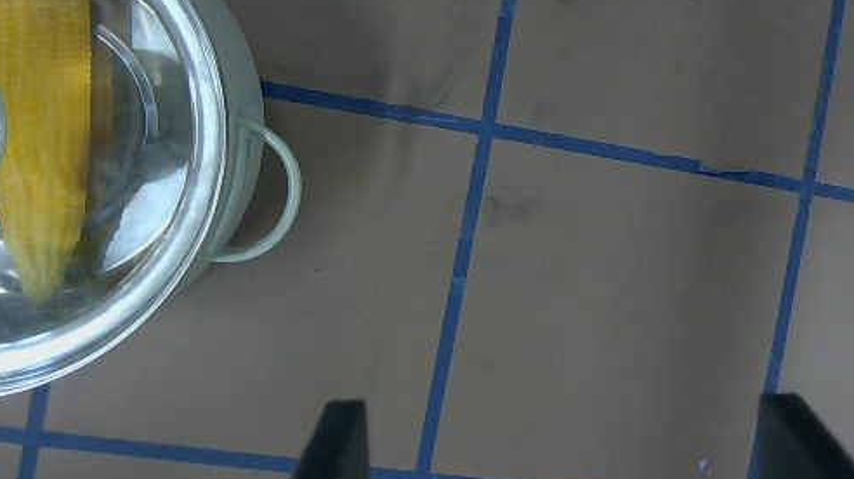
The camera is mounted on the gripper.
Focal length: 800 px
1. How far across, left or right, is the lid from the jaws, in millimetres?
Left by 234 mm.
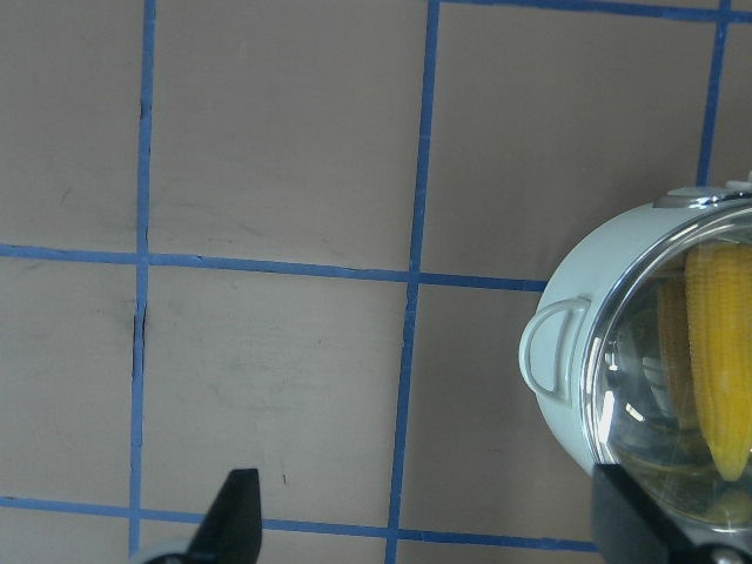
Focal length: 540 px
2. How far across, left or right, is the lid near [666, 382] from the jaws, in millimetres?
Right by 221 mm.
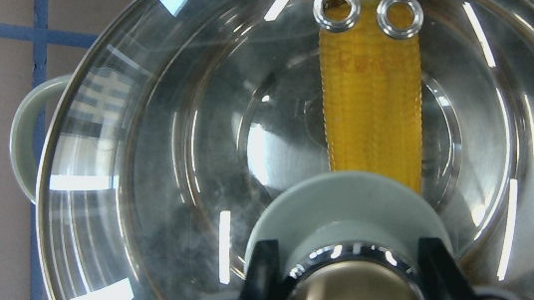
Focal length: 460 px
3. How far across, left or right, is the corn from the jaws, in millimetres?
Right by 14 mm.
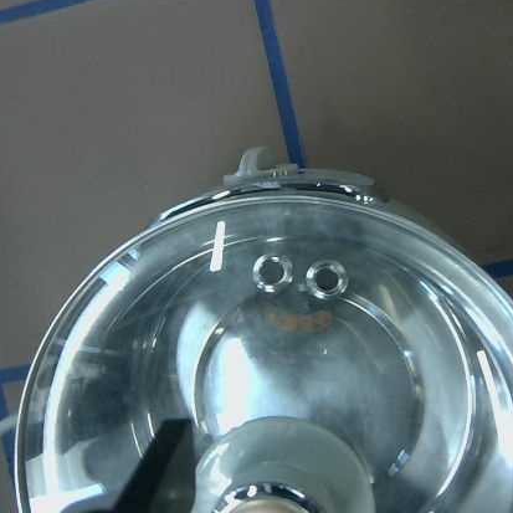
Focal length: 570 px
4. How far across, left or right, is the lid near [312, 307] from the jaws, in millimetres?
Left by 16 mm.
